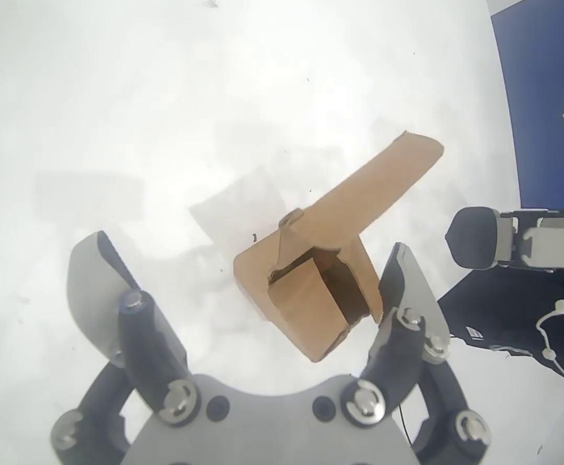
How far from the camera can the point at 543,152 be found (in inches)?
18.17

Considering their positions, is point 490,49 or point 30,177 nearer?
point 30,177

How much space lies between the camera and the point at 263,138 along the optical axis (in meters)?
0.23

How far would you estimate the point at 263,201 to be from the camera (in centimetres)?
24.1

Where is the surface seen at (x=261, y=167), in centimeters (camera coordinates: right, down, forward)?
(-1.9, -6.1, 23.7)

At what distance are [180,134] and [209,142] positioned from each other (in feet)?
0.08

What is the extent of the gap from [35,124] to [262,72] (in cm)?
18.5

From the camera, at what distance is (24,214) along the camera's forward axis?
16.2 cm

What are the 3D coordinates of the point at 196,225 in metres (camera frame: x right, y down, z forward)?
(-0.074, -0.006, 0.216)

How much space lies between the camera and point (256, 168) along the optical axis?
0.771ft

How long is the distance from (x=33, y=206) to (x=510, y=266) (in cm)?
38.8

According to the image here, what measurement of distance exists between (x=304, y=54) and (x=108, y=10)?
172 millimetres

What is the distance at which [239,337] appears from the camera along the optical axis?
0.791 ft

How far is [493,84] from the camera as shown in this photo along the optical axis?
398 mm

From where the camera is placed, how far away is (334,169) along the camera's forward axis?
0.27 meters

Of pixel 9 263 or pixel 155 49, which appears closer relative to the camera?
pixel 9 263

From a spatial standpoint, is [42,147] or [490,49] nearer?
[42,147]
